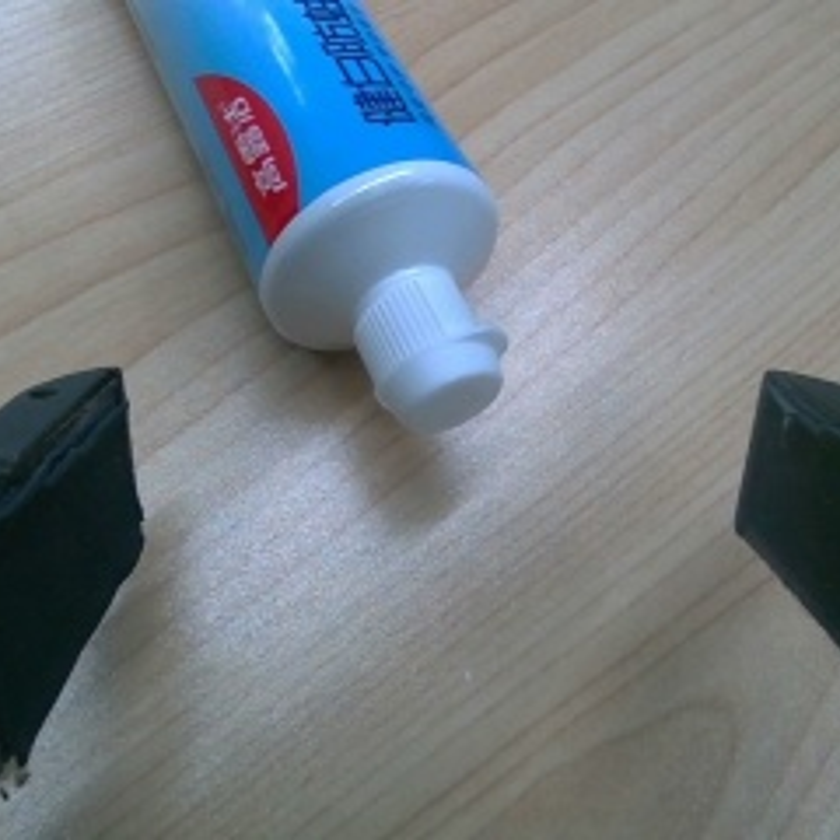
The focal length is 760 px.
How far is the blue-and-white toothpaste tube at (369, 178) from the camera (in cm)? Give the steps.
Real size ≈ 3.4 cm
Opposite edges: (240, 237), (454, 140)
Apparent size = √((454 − 240)² + (237 − 140)²) = 235 px
Depth = focal length × real size / apparent size = 760 × 3.4 / 235 = 11.0 cm
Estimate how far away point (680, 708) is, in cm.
11.1
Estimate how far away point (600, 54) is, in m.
0.171
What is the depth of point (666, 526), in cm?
12.3
